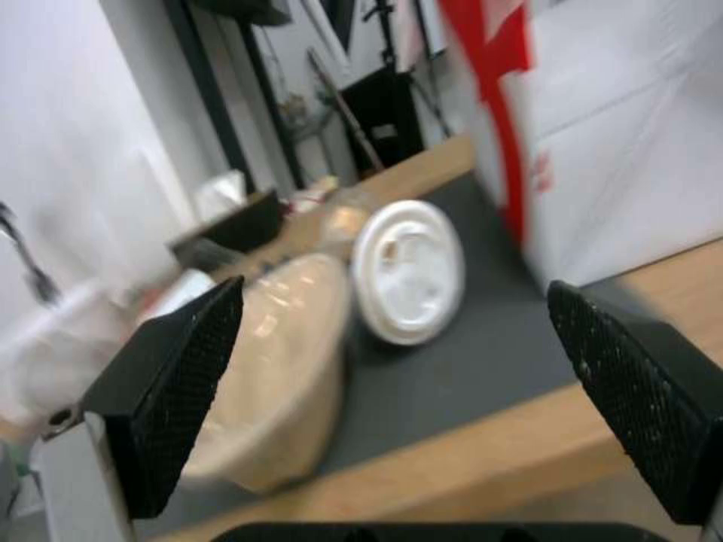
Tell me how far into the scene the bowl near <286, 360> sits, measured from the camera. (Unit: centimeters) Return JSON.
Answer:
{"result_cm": 33.0}
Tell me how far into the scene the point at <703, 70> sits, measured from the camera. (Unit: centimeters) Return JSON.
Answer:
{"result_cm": 22.5}
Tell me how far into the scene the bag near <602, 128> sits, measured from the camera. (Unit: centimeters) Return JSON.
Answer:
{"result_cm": 23.9}
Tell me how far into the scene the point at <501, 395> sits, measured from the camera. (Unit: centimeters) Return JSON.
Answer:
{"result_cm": 23.5}
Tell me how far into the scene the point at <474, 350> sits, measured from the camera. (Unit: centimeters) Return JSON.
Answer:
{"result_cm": 27.6}
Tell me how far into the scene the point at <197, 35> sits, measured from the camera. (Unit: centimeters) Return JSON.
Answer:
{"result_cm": 90.1}
